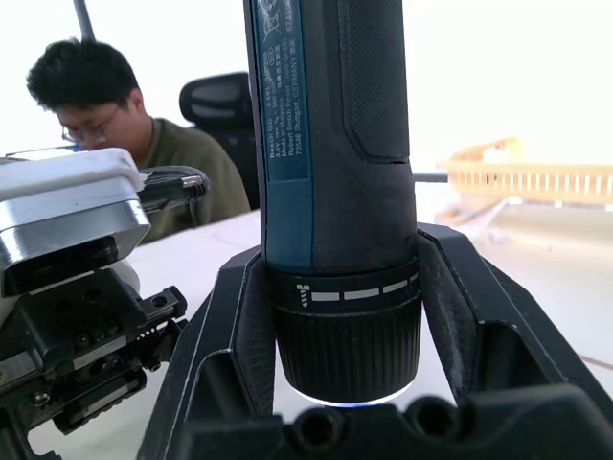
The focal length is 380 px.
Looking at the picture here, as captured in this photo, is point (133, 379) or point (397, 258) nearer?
point (397, 258)

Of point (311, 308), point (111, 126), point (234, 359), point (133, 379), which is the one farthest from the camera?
point (111, 126)

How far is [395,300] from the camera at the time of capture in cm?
8.1

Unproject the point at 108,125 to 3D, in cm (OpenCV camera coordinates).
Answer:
(-47.2, -24.9, 89.2)

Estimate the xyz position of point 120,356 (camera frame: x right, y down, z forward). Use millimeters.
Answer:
(-76, 53, 154)

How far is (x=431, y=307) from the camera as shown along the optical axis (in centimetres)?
8.5

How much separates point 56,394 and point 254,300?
10.6cm

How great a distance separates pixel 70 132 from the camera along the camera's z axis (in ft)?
2.938

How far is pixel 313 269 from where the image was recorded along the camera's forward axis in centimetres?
7.9

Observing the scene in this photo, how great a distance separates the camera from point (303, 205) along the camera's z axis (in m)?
0.079

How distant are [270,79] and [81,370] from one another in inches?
5.18

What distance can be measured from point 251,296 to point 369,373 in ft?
0.108

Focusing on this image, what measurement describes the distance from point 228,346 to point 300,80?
0.051m

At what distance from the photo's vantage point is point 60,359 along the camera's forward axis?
118 mm

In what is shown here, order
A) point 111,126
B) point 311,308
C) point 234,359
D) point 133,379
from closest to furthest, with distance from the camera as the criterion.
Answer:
1. point 234,359
2. point 311,308
3. point 133,379
4. point 111,126

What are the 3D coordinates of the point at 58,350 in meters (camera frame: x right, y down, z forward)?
(-0.078, 0.038, 0.117)

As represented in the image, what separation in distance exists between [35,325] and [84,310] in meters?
0.014

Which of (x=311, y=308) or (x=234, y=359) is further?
(x=311, y=308)

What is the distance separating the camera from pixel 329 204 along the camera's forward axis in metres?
0.077

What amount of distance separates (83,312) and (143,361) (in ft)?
0.167

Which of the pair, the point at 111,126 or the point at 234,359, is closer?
the point at 234,359

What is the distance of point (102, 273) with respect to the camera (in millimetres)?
133

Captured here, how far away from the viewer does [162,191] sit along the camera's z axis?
0.112 meters
